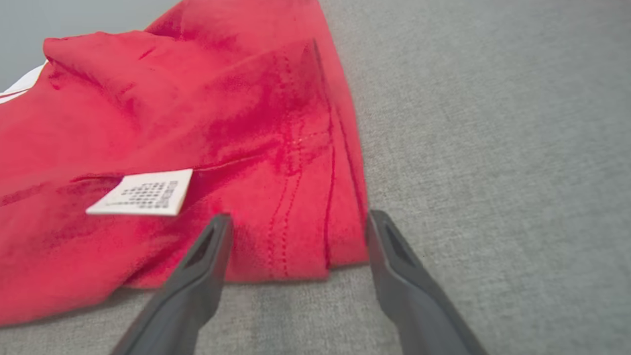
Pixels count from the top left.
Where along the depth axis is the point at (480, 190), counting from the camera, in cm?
11.1 centimeters
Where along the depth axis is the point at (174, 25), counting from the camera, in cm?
22.0 centimeters
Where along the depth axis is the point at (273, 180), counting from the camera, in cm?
12.9 centimeters
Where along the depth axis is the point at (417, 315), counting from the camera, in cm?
7.2 centimeters
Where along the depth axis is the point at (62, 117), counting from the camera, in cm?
20.7 centimeters
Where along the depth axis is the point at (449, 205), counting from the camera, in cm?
11.1 centimeters
